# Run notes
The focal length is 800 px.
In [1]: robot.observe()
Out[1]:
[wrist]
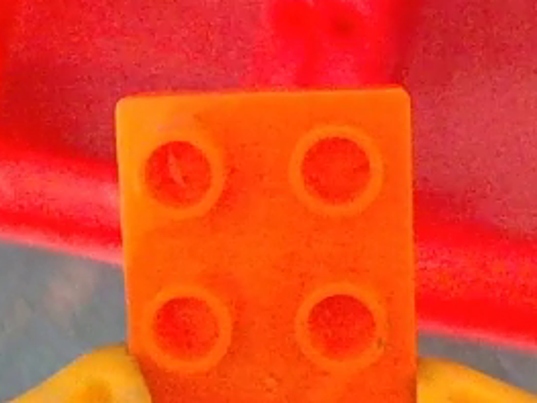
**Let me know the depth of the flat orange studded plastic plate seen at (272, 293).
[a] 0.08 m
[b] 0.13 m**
[a]

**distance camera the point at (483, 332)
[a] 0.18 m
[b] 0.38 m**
[a]

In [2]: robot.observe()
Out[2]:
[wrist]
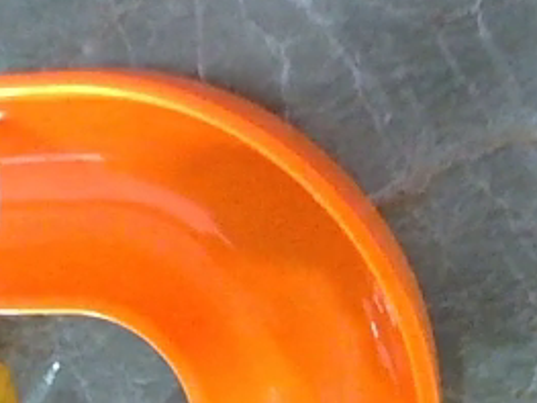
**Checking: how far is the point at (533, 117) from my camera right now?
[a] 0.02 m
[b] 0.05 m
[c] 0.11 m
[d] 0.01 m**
[c]

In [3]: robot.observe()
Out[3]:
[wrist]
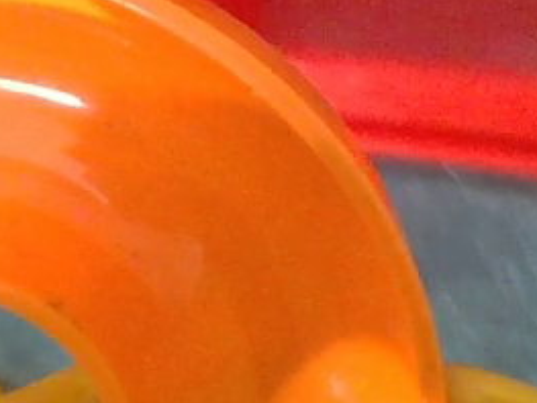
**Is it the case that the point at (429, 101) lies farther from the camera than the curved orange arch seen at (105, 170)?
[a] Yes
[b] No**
[a]

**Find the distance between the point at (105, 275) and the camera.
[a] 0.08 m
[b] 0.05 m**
[a]

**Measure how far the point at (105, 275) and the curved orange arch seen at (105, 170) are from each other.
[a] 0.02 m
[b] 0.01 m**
[b]

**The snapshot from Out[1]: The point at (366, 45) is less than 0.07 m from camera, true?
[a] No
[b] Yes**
[a]

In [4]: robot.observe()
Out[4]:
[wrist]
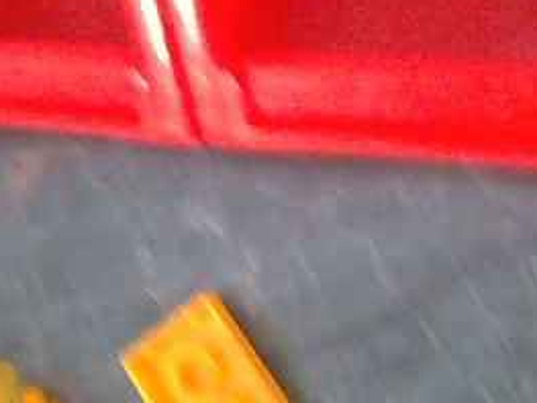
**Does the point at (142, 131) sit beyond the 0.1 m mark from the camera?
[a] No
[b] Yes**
[b]

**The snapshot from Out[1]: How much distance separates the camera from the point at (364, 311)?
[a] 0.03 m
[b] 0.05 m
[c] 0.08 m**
[c]

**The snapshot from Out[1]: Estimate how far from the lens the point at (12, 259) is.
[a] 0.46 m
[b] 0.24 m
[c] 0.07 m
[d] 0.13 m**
[b]

